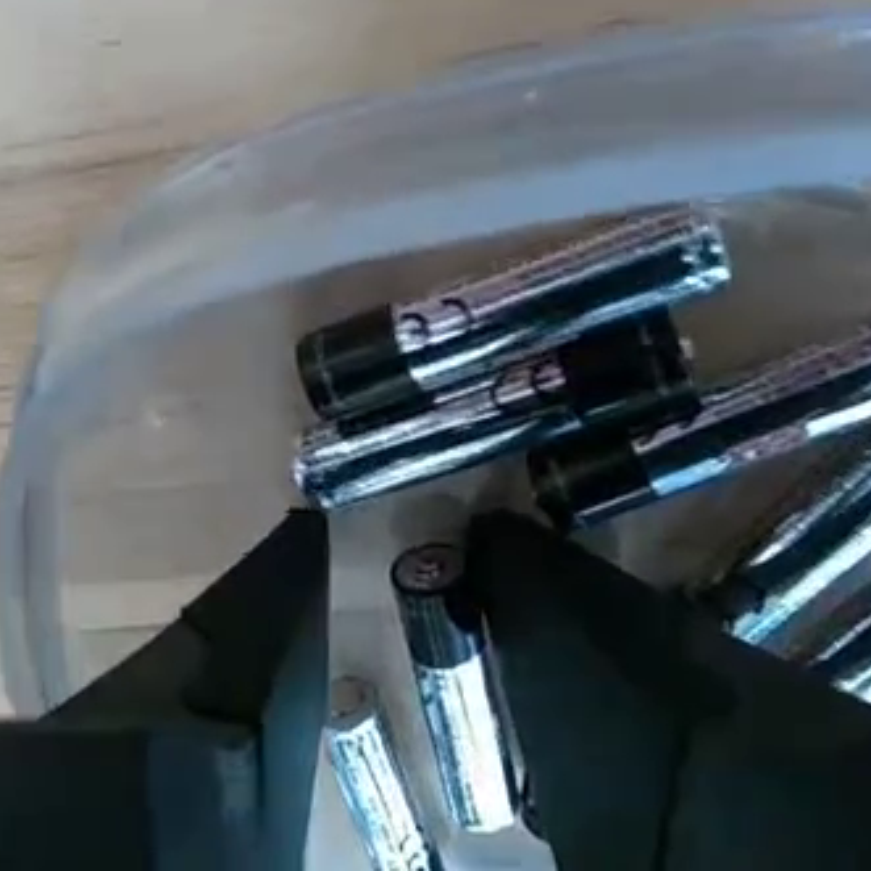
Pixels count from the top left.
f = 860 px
Q1. As seen in the frame, should the battery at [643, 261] be carried up or down to reach the short black cylinder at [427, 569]? Return JSON.
A1. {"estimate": "down"}

Q2. Which horizontal direction in the frame leads the battery to the short black cylinder? Return JSON.
A2. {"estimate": "left"}

